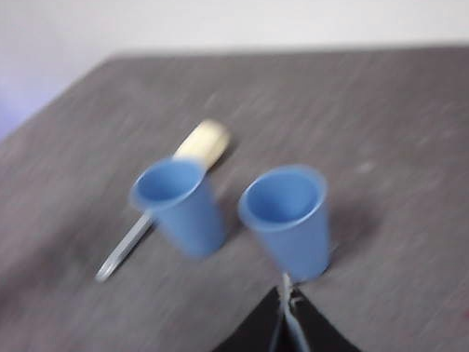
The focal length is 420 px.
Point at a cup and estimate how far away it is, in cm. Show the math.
Location: (282, 206)
Edge pixels: (280, 166), (286, 271)
Size in the image = √((286 − 280)² + (271 − 166)²) = 105 px
Actual size ≈ 11.1 cm
Depth = focal length × actual size ÷ size in the image = 420 × 11.1 ÷ 105 = 44.4 cm
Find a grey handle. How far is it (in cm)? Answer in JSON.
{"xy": [141, 226], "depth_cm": 56.9}
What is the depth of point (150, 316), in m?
0.480
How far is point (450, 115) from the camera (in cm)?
58.0
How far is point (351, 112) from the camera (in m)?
0.644
